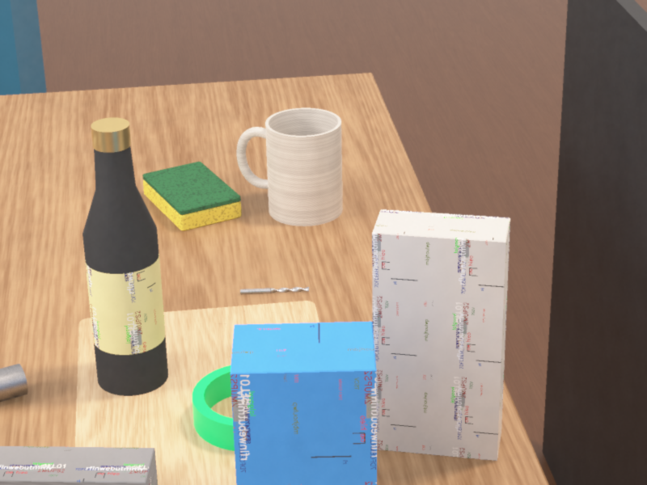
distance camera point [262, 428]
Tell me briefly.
The camera is 0.98 meters from point [262, 428].

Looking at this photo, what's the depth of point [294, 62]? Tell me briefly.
3.75 meters or so.

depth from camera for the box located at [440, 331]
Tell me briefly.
The box located at [440, 331] sits about 1.11 meters away.

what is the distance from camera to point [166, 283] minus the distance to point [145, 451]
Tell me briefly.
Close to 0.31 meters.

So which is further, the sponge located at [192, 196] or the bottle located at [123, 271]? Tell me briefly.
The sponge sits farther back.

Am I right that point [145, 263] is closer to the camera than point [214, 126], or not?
yes

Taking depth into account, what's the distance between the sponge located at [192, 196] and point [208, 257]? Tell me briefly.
0.10 meters

